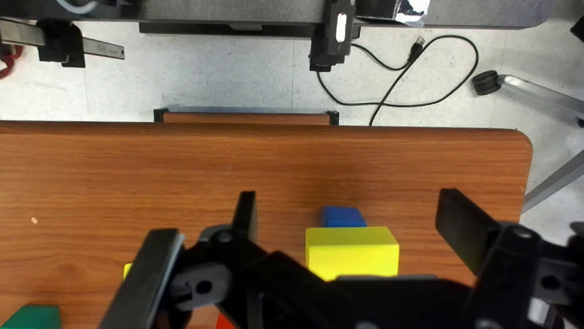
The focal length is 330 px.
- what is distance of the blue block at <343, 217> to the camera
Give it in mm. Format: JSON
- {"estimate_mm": 258}
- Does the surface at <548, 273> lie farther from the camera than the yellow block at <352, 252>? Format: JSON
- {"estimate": false}
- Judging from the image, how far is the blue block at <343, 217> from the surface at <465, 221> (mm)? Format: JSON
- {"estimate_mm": 127}
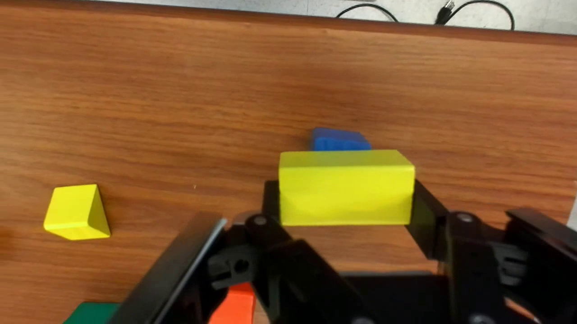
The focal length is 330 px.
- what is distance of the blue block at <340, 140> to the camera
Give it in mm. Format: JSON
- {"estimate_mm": 178}
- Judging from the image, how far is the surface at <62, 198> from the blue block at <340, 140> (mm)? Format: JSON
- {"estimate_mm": 185}
